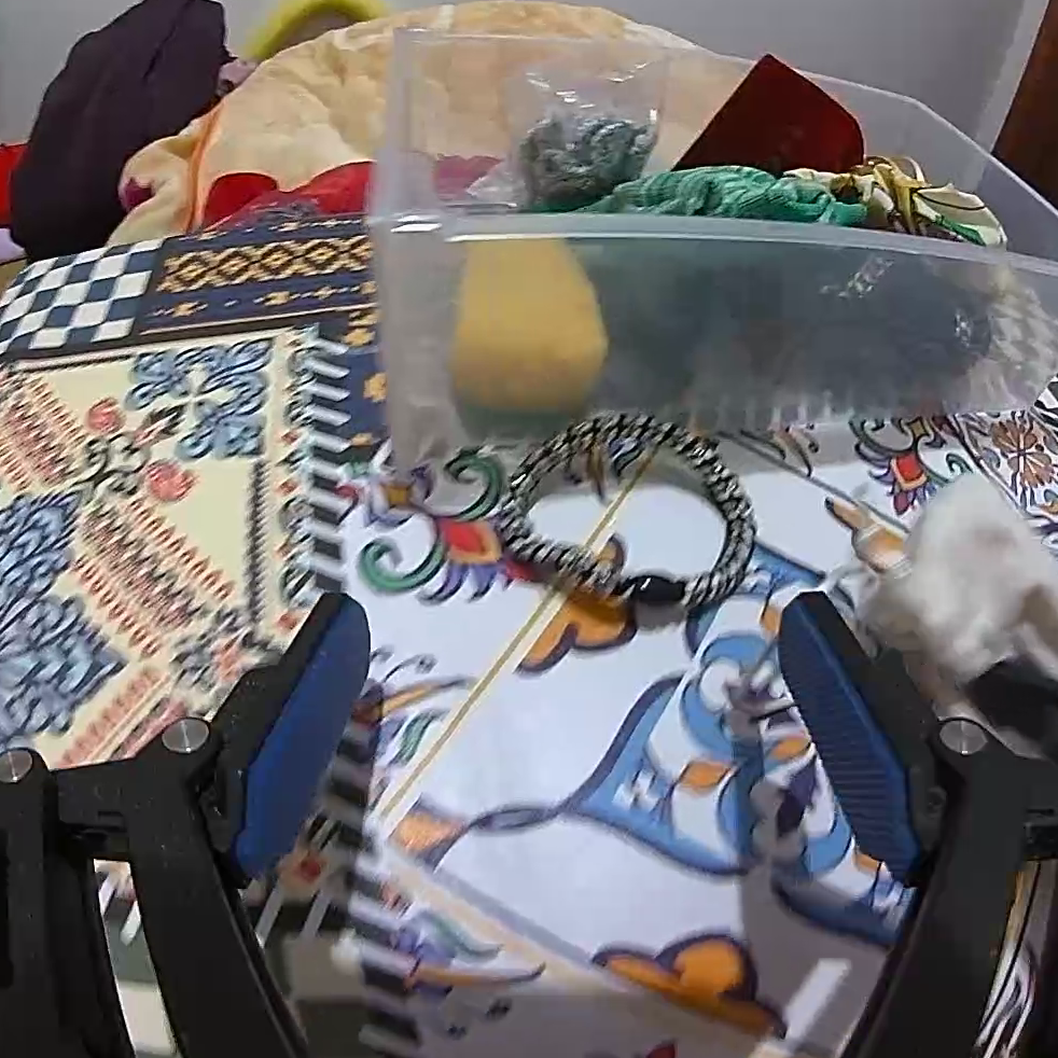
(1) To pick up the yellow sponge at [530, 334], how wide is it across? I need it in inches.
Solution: 1.3
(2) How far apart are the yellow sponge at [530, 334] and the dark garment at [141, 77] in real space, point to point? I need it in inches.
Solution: 29.7
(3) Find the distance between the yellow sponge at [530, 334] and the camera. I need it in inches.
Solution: 5.9
